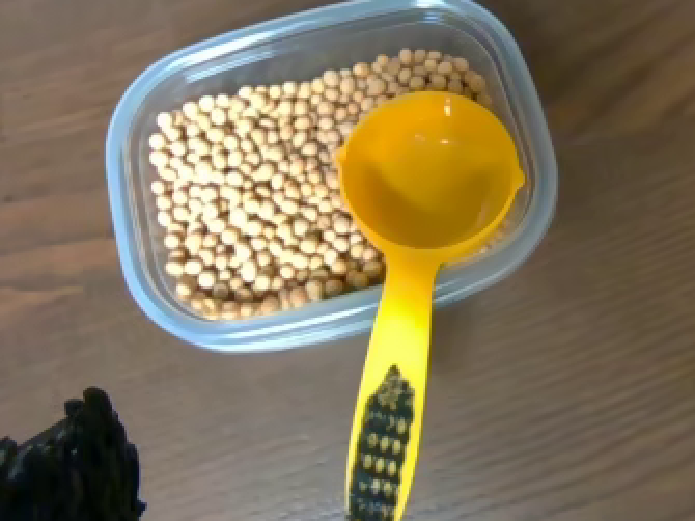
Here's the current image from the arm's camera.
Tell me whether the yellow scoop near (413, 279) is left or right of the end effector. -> left
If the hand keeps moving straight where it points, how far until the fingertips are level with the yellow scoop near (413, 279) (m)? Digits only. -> 0.127
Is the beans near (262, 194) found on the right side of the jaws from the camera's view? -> no
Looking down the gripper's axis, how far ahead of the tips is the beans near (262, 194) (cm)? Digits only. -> 17.5
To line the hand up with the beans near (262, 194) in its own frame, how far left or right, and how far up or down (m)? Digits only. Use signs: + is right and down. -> (-0.073, 0.039)
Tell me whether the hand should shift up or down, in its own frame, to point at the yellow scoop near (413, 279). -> down
